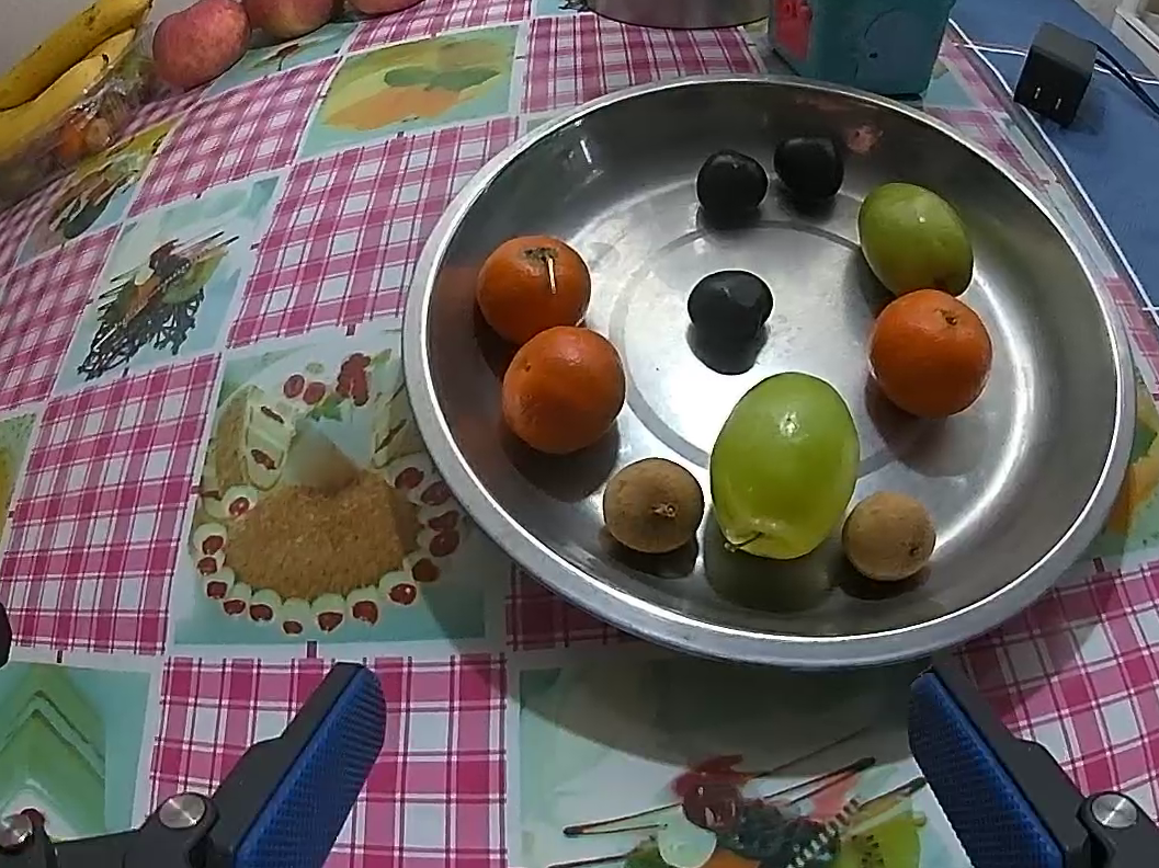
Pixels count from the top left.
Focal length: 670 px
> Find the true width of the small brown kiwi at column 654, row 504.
2.6 cm
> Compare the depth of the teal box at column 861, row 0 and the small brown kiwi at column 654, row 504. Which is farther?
the teal box
